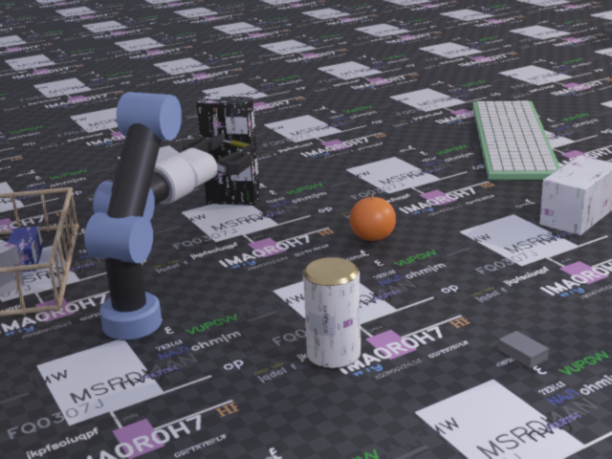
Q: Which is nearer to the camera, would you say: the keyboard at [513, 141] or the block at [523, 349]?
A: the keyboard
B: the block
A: B
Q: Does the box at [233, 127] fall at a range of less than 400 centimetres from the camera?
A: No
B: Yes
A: B
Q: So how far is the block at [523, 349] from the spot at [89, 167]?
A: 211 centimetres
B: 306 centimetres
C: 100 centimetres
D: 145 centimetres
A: C
